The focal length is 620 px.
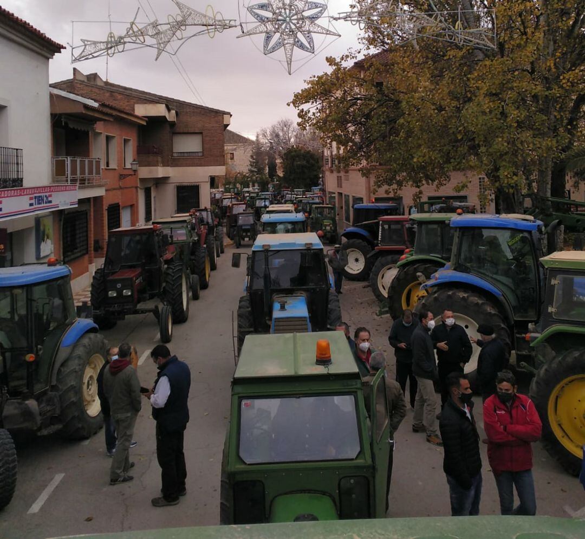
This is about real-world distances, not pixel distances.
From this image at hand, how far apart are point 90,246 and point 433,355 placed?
16.3 meters

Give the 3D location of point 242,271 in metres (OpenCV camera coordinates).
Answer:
(-1.81, 0.08, 22.31)

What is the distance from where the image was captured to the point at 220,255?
27.0 metres

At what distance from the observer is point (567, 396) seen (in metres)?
6.64

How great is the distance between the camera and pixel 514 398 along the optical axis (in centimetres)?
525

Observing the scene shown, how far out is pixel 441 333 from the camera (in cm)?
786

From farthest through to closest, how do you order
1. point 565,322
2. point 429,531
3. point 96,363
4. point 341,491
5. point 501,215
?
1. point 501,215
2. point 96,363
3. point 565,322
4. point 341,491
5. point 429,531

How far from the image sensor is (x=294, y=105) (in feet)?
61.6

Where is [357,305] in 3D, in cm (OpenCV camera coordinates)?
(165, 91, 1580)

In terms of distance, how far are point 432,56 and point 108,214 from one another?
42.0 ft

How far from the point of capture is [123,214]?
26266 mm

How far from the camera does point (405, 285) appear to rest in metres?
12.5

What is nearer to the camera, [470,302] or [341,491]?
[341,491]

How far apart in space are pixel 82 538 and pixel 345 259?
659 inches

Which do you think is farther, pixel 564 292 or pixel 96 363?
pixel 96 363

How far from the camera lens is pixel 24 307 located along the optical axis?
713 cm

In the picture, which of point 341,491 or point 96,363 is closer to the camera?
point 341,491

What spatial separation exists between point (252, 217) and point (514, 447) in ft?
81.9

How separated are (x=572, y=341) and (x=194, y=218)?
14.8 m

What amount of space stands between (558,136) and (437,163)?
117 inches

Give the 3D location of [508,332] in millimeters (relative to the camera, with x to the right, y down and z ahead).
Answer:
(3047, 887, 8727)

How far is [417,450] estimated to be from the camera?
24.0 ft

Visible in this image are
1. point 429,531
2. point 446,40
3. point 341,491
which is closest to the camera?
point 429,531
